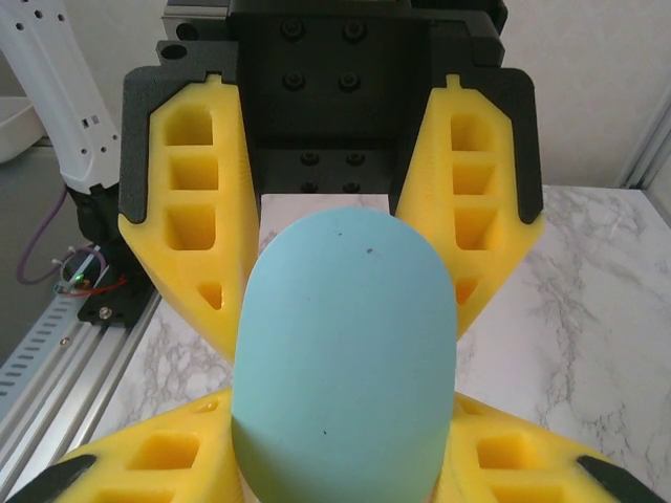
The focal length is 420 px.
How far is the point at (189,27) to the point at (535,330) (centimetres)?
It comes to 48.0 cm.
Length of the straight line joining the point at (240,260) and the point at (105,351) (centimetres)?
That's roughly 45.2 cm.
How far back from the lens is the point at (535,330) (centimetres)?
The point at (535,330) sits about 47.8 cm away.
I'd like the distance from the camera to the point at (240,260). In centimetres, please.
Somewhere near 9.0 cm.
hey which is further back, the point at (329,126) or the point at (105,351)
The farther one is the point at (105,351).
What's the depth of the point at (189,27) in this frame (centimetres)?
The point at (189,27) sits about 11.1 cm away.
